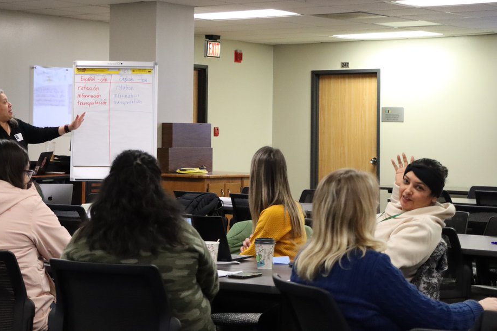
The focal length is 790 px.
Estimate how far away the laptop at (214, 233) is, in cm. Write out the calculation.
Edges: (201, 215), (234, 260)
Physical size across the view ≈ 25.8 cm
Size in the image = √((234 − 201)² + (260 − 215)²) = 56 px
Depth = focal length × physical size / size in the image = 790 × 25.8 / 56 = 364.0 cm
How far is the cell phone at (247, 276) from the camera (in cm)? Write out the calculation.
Edges: (227, 276), (262, 275)
Physical size across the view ≈ 13.5 cm
Size in the image = √((262 − 227)² + (276 − 275)²) = 35 px
Depth = focal length × physical size / size in the image = 790 × 13.5 / 35 = 304.7 cm
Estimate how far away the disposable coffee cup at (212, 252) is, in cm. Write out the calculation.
Edges: (214, 241), (216, 262)
Physical size across the view ≈ 9.2 cm
Size in the image = √((216 − 214)² + (262 − 241)²) = 21 px
Depth = focal length × physical size / size in the image = 790 × 9.2 / 21 = 346.1 cm
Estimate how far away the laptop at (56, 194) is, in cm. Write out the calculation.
Edges: (40, 188), (73, 188)
Physical size across the view ≈ 24.1 cm
Size in the image = 73 − 40 = 33 px
Depth = focal length × physical size / size in the image = 790 × 24.1 / 33 = 576.9 cm
